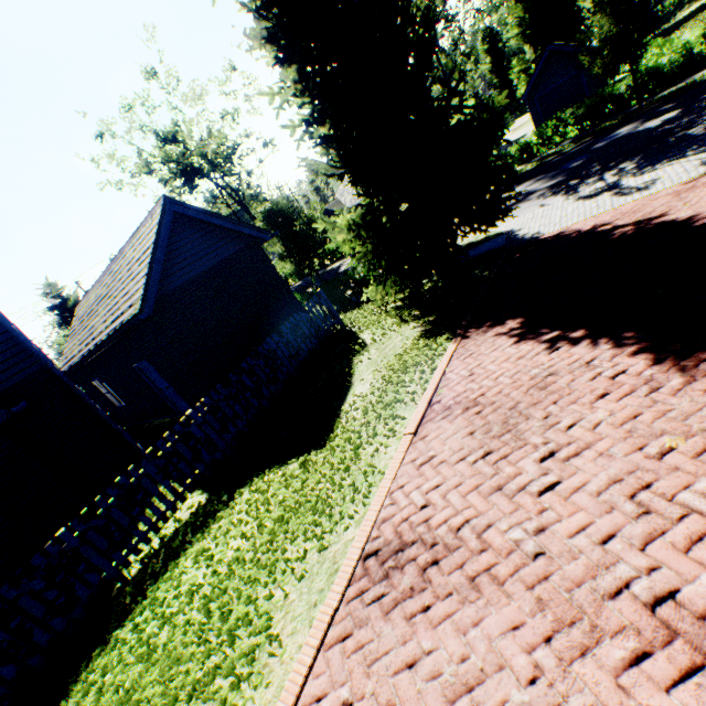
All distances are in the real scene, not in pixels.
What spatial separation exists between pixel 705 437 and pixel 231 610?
17.2 ft

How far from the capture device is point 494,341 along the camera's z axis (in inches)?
265

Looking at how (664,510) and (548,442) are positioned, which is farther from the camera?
(548,442)

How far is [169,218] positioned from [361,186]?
19.5 feet

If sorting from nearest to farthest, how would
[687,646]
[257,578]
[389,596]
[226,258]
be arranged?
[687,646], [389,596], [257,578], [226,258]

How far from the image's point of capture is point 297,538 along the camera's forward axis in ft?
15.5

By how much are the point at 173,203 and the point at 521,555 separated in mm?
11809

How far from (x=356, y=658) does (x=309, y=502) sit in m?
2.36

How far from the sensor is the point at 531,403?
4.69 meters

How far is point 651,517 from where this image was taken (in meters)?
2.82

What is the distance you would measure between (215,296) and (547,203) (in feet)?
44.0

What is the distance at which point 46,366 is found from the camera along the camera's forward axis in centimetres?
804

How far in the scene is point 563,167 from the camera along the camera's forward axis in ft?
58.7

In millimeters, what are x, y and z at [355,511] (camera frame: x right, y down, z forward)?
(36, 2067, 4609)

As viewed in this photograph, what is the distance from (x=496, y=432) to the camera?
4.53m

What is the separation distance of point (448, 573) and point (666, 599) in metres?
1.58

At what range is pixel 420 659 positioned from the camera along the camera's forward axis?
9.30ft

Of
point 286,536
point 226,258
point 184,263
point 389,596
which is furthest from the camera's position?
point 226,258

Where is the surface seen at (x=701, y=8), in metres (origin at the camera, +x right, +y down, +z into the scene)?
(38.42, -38.06, 38.97)

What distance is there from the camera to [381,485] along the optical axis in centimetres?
475

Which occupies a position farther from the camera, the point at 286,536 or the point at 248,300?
the point at 248,300

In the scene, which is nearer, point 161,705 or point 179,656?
point 161,705

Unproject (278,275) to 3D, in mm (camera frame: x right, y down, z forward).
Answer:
(-2876, -3003, 13633)
